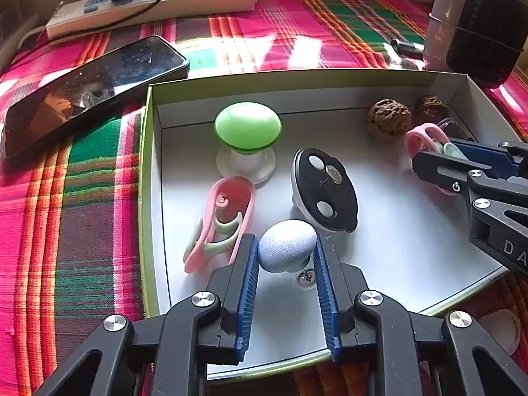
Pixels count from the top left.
(1) In a mirrored copy of the camera image, which side of the phone @ (73, 102) would the green-capped knob @ (249, 128) appear on: left or right?
Solution: left
(2) A tray lid slides in from the camera's right side. Which is hidden last: the green-capped knob @ (249, 128) or the phone @ (73, 102)?
Solution: the phone
